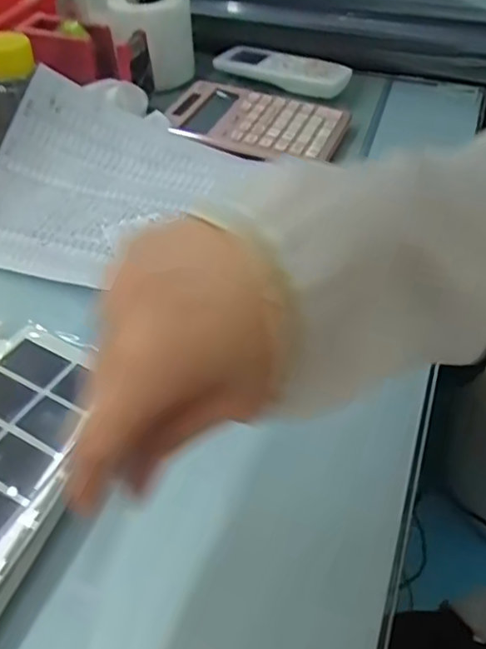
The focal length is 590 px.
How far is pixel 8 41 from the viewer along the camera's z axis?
1.737 ft

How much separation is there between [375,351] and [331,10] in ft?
1.903

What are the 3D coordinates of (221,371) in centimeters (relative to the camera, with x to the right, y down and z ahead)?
(-0.6, 1.4, 17.7)

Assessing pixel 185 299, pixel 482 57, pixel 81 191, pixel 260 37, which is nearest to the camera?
pixel 185 299

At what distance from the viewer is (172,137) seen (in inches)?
22.49

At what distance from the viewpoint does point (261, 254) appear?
0.586ft

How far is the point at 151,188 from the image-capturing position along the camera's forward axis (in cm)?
54.0

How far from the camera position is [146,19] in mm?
648

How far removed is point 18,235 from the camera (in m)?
0.495

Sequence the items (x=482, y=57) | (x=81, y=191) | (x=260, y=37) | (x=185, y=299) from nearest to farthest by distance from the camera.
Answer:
(x=185, y=299) → (x=81, y=191) → (x=482, y=57) → (x=260, y=37)

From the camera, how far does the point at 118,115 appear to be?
57.3 cm

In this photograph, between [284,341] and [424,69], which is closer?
[284,341]

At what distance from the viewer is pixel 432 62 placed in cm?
65.6

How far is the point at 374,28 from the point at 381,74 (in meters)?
0.053

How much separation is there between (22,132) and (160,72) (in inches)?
8.66

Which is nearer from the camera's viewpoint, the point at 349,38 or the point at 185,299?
the point at 185,299

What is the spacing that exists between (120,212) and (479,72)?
0.438 metres

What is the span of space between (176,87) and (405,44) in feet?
0.880

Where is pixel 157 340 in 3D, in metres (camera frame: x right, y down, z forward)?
(-0.025, 0.005, 0.175)

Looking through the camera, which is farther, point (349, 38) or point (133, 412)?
point (349, 38)

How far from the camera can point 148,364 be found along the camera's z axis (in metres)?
0.177

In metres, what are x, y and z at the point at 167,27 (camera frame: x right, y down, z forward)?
(-0.084, -0.330, 0.655)

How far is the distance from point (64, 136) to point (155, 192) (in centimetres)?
11.1
